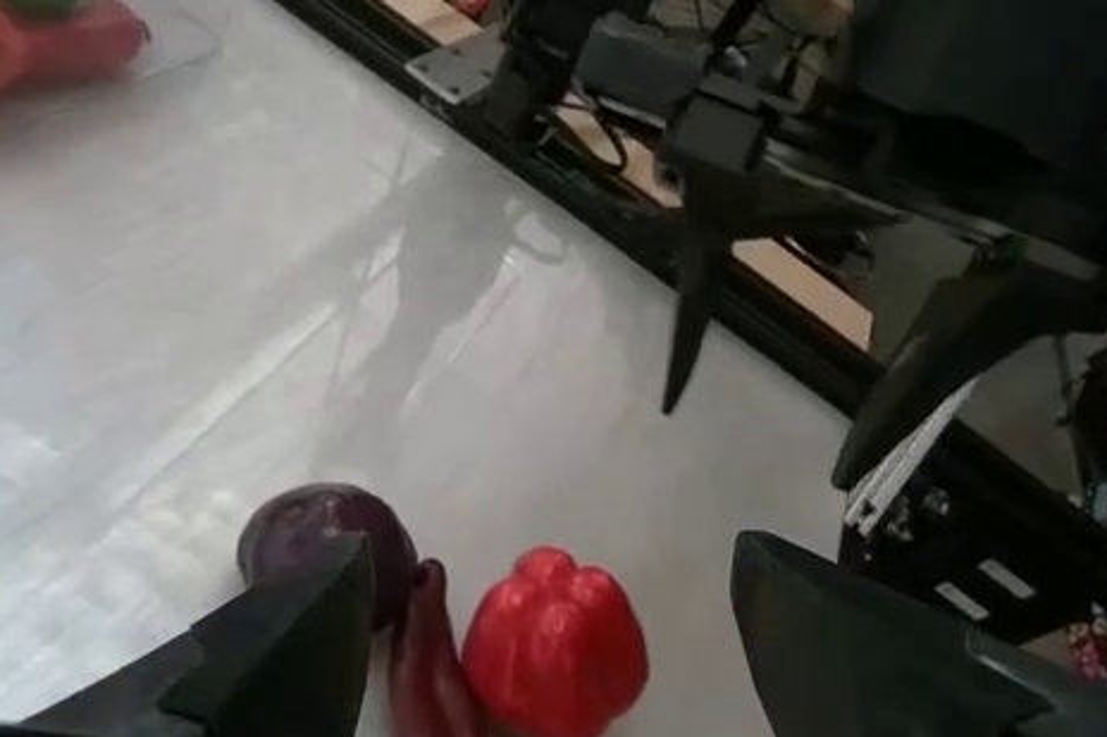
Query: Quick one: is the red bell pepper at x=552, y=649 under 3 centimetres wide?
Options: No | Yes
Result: No
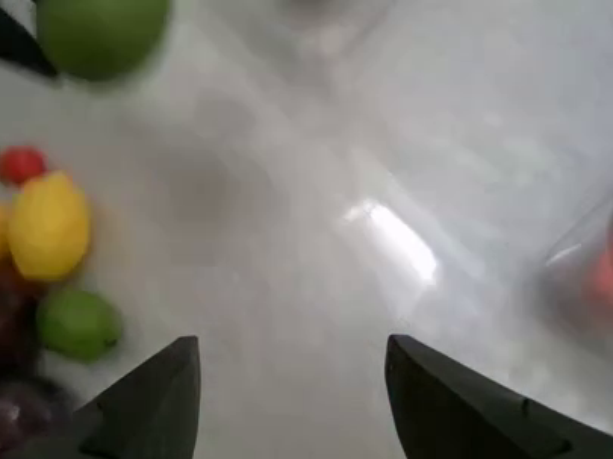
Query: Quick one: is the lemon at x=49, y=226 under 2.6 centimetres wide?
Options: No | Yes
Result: No
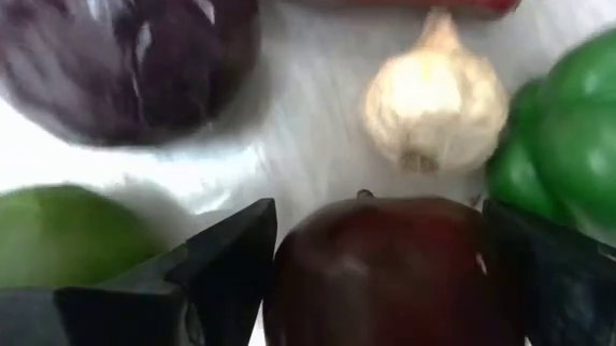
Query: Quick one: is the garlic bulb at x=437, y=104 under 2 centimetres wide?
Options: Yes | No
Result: No
